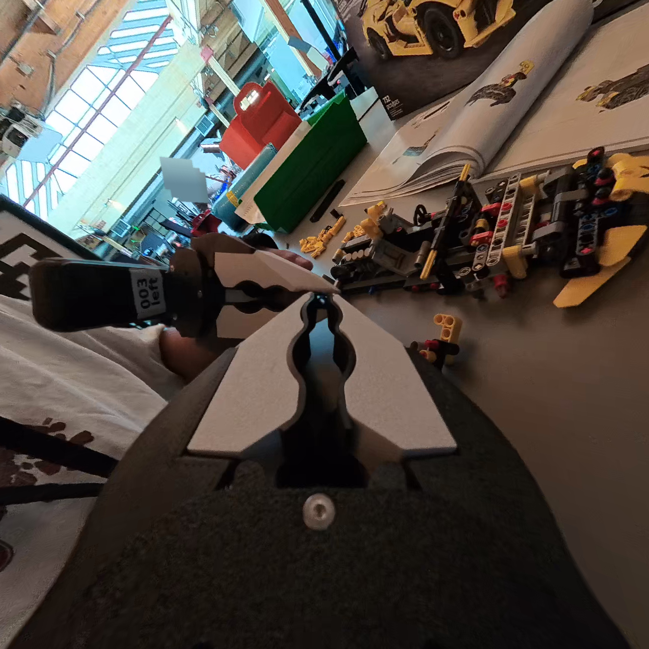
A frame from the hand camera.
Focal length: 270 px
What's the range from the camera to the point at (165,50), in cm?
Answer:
Looking through the camera, the point at (165,50) is about 482.0 cm away.
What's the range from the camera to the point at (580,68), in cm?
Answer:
Looking through the camera, the point at (580,68) is about 24.6 cm away.
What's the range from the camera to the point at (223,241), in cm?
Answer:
Looking through the camera, the point at (223,241) is about 19.5 cm away.
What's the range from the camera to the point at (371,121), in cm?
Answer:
Looking through the camera, the point at (371,121) is about 66.5 cm away.
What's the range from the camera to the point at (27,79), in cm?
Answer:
Looking through the camera, the point at (27,79) is about 331.9 cm away.
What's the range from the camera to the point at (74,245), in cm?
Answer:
Looking through the camera, the point at (74,245) is about 59.8 cm away.
